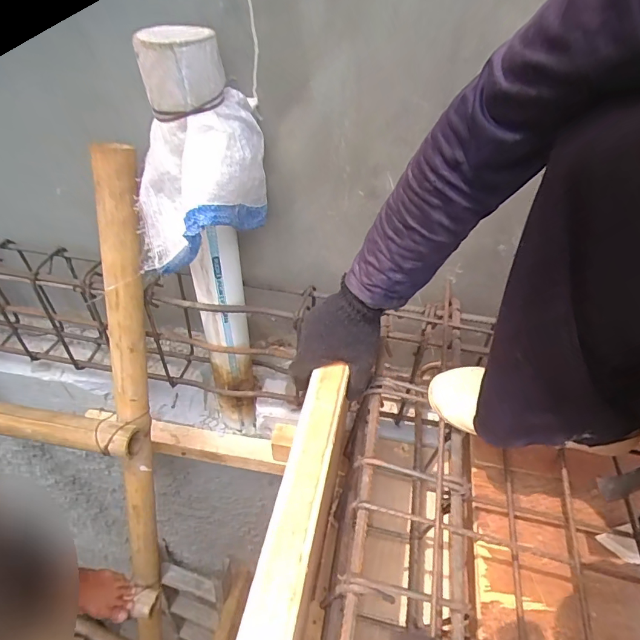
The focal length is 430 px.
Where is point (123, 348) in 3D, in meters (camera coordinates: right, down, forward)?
(-0.318, 0.047, 0.696)

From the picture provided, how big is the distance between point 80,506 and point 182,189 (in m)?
1.505

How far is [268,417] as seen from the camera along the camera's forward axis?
0.863 m

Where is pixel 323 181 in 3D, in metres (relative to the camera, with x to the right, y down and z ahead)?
(0.006, -0.208, 0.650)

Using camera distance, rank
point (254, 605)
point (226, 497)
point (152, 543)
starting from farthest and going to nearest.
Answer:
point (226, 497)
point (152, 543)
point (254, 605)

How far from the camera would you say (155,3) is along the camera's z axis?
47.3cm

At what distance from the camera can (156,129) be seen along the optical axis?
1.685 ft

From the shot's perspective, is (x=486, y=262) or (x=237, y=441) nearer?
(x=486, y=262)

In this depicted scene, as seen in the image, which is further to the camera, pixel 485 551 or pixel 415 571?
pixel 415 571

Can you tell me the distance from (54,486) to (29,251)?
1016mm

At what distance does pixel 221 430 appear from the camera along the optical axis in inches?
36.96

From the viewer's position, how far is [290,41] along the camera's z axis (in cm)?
54.3

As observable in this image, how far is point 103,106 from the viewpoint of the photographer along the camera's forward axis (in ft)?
2.078

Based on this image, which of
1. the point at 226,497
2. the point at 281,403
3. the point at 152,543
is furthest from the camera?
the point at 226,497

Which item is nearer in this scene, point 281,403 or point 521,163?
point 521,163

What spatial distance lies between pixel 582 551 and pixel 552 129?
0.504 meters

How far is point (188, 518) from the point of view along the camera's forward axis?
1437 millimetres

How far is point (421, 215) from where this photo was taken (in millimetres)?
416

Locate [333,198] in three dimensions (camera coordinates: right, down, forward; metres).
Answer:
(0.021, -0.185, 0.662)

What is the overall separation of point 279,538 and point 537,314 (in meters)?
0.306

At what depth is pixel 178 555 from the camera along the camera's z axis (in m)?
1.883

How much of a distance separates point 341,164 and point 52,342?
0.805m

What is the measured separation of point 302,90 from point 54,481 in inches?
58.75
